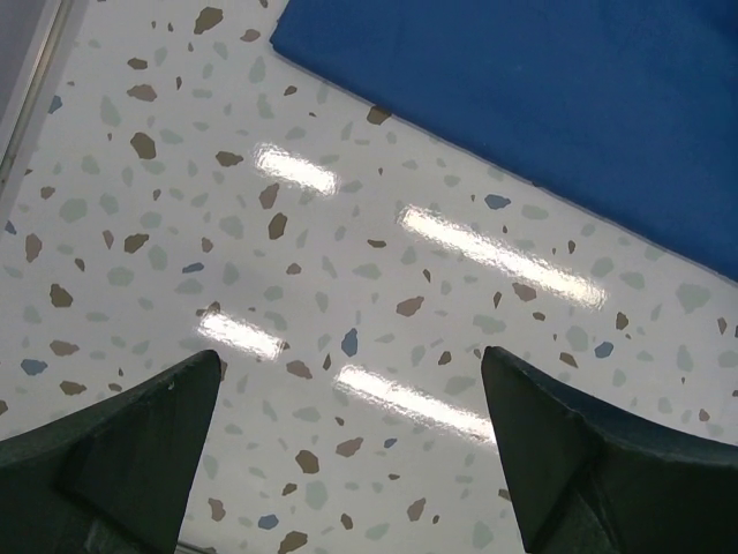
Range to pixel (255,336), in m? Approx. 0.338 m
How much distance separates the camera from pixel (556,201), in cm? Approx. 34.2 cm
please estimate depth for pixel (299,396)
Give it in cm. Approx. 34.3 cm
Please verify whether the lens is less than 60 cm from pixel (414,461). Yes
